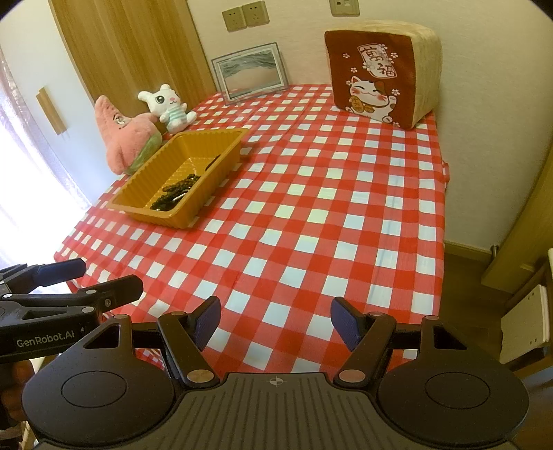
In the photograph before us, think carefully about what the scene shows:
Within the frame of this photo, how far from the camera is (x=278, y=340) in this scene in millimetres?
279

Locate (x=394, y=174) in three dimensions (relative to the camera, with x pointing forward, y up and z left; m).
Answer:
(0.413, 0.115, -0.211)

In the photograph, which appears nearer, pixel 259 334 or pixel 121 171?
pixel 259 334

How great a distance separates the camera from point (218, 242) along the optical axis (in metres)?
0.400

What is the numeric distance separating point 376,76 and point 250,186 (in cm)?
37.4

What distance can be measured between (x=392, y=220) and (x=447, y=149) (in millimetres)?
642

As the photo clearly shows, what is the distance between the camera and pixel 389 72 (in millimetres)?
424

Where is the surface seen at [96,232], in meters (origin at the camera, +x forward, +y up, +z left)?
(0.506, 0.016, 0.425)

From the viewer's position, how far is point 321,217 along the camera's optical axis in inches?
15.29

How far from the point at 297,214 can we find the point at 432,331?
338 millimetres

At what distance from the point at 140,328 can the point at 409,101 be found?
58.1 cm

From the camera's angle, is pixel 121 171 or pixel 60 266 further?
pixel 121 171

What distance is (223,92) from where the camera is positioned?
2.447 feet

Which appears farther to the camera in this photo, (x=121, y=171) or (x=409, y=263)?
(x=121, y=171)

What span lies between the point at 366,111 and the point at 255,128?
28.7 centimetres

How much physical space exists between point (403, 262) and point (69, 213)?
1.653m

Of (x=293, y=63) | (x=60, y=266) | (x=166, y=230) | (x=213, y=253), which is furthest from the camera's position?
(x=293, y=63)

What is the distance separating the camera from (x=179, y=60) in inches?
28.42

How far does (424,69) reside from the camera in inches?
14.96

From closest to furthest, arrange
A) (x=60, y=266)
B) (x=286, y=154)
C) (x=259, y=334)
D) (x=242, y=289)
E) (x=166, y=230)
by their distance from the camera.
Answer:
(x=60, y=266) < (x=259, y=334) < (x=242, y=289) < (x=166, y=230) < (x=286, y=154)

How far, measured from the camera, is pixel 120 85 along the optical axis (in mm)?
566

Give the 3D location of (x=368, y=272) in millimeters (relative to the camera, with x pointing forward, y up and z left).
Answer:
(309, -42, -117)

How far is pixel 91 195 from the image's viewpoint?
112.7 centimetres
